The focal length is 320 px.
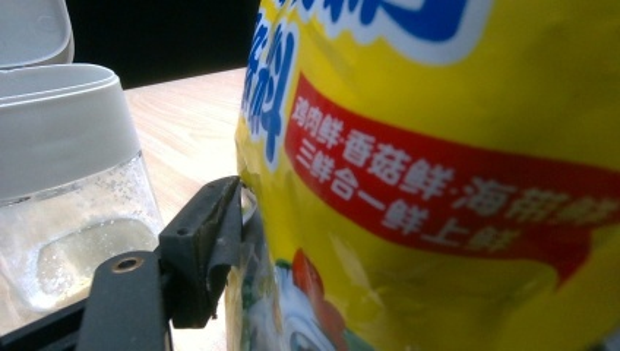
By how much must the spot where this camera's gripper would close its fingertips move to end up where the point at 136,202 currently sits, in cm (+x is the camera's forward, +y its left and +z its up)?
(5.5, 10.0, -0.8)

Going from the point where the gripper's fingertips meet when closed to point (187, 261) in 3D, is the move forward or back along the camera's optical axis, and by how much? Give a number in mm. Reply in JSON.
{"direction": "back", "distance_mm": 39}

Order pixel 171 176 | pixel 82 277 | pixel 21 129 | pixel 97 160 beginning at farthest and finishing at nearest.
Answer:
1. pixel 171 176
2. pixel 82 277
3. pixel 97 160
4. pixel 21 129

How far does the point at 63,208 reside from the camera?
0.142 meters

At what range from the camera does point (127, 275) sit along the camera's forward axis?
68 mm

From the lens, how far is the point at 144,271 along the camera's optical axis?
6.9 cm

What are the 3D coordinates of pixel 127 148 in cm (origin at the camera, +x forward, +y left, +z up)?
(15.3, 8.8, 1.3)

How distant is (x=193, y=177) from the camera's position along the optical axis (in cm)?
27.6

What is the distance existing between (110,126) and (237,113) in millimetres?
286

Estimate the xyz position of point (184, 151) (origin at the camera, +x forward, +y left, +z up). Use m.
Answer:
(0.326, 0.128, 0.024)

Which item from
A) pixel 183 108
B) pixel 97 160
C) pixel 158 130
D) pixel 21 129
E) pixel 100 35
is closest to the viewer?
pixel 21 129

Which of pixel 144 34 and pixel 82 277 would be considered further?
pixel 144 34

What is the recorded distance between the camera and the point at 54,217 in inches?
5.58

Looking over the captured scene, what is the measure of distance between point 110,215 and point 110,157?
0.034 meters

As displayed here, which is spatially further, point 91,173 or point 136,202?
point 136,202

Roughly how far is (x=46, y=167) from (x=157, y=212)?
0.068 meters

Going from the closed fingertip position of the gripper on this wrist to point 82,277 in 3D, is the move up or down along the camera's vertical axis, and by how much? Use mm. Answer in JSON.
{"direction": "down", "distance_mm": 46}

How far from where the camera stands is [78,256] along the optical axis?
0.517 feet

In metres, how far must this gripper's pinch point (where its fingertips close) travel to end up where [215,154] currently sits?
0.228

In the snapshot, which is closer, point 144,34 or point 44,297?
point 44,297

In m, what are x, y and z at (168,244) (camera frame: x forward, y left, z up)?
(0.074, 0.033, -0.016)

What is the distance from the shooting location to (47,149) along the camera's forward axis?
0.123m

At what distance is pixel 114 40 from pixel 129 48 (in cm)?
3.1

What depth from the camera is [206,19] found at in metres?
0.786

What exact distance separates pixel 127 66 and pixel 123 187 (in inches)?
27.52

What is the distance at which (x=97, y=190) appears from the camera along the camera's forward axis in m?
0.148
